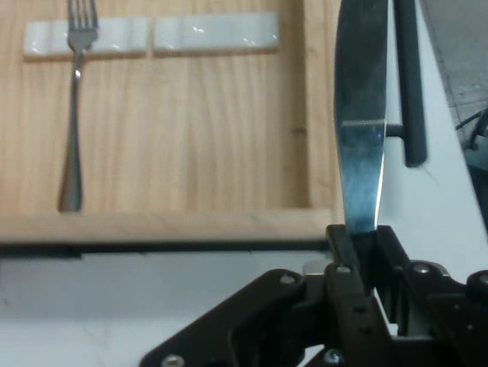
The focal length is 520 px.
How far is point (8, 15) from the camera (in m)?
0.492
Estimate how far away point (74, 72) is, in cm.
46.9
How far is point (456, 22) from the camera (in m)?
1.132
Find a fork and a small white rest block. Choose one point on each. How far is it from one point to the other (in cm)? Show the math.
Fork: pixel (80, 2), depth ≈ 48.3 cm
Small white rest block: pixel (250, 30), depth ≈ 45.7 cm
Offset in the image plane ≈ 16.1 cm
Depth offset = 48.3 - 45.7 = 2.6 cm
Straight-line distance = √(offset in the image plane² + depth offset²) = √(16.1² + 2.6²) = 16.3 cm
